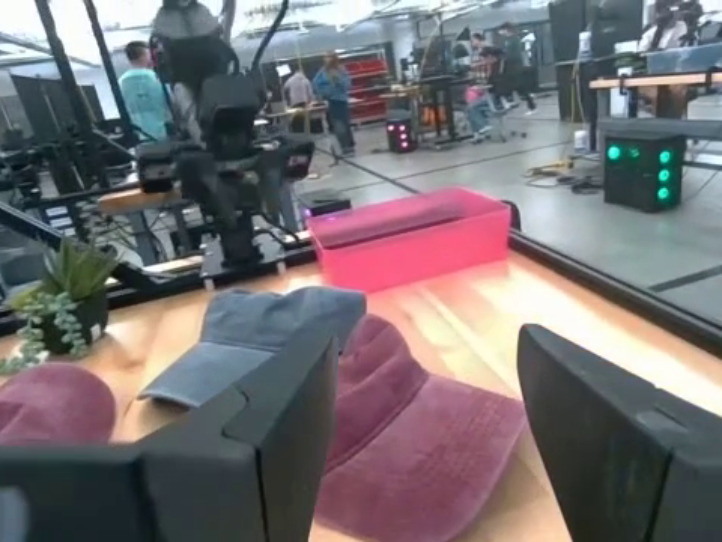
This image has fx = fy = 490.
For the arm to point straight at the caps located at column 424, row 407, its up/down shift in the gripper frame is 13.9 centimetres down.
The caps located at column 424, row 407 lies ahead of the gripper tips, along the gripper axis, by 17.4 centimetres.
